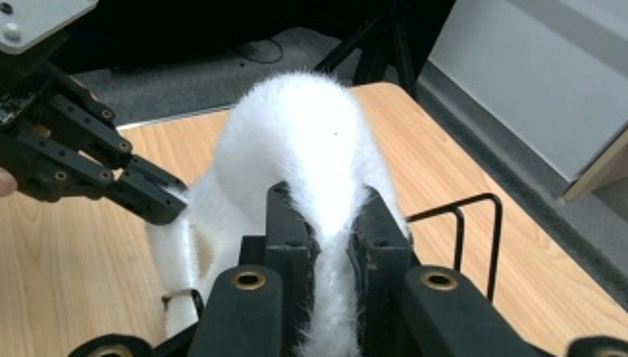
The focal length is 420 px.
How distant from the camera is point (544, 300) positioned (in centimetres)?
39.8

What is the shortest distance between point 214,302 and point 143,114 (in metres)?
1.463

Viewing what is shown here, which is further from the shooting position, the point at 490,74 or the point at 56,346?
the point at 490,74

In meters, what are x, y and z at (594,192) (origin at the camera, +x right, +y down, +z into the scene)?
(0.946, 0.047, 1.480)

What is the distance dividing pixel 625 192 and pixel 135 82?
1771 millimetres

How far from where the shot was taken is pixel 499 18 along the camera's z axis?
1.441 meters

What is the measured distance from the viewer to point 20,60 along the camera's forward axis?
0.530 ft

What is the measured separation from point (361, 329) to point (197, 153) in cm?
38.7

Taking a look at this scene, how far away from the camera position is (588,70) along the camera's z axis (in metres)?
1.252

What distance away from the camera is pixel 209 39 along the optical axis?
1571 mm

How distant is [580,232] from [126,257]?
1.394 metres

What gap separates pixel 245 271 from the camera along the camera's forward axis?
7.2cm

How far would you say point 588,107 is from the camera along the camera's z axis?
4.192 ft

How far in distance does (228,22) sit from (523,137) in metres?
1.131

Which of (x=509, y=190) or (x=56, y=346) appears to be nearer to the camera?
(x=56, y=346)

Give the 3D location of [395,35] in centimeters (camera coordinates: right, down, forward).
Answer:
(27.4, -48.3, 144.8)

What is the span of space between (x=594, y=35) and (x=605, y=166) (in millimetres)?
387

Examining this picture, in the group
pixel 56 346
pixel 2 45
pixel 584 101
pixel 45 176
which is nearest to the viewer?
pixel 2 45

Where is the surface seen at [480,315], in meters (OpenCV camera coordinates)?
(0.024, 0.020, 0.062)

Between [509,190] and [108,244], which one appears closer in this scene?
[108,244]

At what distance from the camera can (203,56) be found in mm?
1683

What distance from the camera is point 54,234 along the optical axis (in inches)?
13.60

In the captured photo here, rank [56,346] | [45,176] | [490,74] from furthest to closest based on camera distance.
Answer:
[490,74] > [56,346] > [45,176]
